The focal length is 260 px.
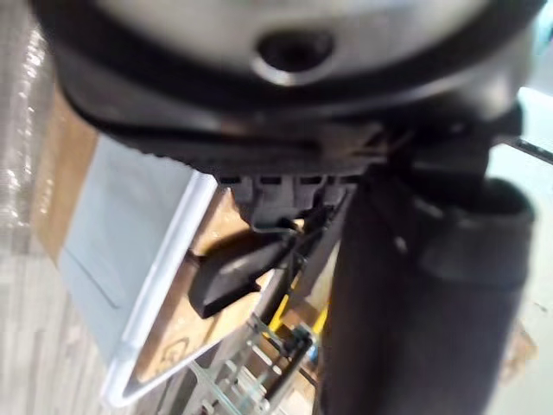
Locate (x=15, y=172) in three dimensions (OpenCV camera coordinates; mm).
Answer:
(-648, -118, 600)

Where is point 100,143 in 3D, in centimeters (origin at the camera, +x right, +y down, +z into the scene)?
(-36.9, -15.5, 50.4)

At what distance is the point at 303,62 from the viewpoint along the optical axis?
0.04 m

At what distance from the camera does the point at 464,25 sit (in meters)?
0.04

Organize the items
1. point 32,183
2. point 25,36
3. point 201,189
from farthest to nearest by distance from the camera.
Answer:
point 32,183, point 25,36, point 201,189

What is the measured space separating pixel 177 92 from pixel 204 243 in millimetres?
380

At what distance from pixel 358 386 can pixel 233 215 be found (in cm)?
38.1

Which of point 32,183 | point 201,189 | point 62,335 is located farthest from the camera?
point 62,335

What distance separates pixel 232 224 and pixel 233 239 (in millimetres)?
30

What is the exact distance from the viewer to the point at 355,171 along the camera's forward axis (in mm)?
69

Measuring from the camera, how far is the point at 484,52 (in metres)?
0.04

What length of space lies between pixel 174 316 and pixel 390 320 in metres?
0.51

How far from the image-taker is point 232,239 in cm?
44.4

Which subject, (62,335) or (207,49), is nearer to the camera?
(207,49)

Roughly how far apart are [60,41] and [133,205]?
1.499 feet

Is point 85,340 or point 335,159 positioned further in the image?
point 85,340

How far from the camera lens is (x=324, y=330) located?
0.257 ft

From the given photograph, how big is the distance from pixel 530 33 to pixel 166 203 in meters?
0.41

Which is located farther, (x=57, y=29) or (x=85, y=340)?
(x=85, y=340)

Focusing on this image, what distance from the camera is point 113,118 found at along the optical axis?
0.05 meters

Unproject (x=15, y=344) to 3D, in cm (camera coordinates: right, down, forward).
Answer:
(-92.5, 41.4, 84.8)

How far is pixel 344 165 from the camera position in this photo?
6.6cm

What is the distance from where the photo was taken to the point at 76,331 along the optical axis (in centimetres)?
105.1
